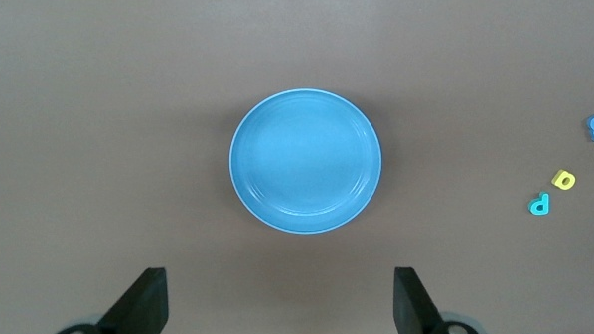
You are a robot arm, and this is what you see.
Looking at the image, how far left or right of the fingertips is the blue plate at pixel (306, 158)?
Right 10 mm
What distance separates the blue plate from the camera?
518 mm
